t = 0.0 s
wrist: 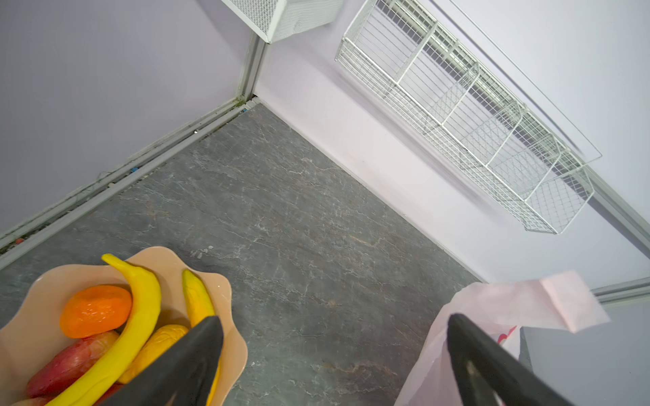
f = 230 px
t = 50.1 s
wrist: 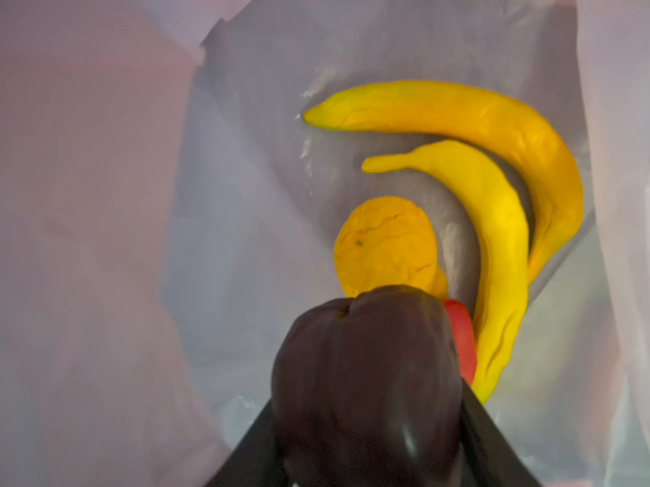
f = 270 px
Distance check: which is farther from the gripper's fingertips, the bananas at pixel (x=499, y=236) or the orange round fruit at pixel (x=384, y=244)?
The bananas.
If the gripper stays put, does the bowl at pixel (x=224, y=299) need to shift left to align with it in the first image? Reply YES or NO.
NO.
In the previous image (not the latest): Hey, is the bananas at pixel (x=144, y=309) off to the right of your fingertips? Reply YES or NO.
NO.
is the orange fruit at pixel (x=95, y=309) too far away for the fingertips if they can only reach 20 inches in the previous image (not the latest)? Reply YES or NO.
NO.
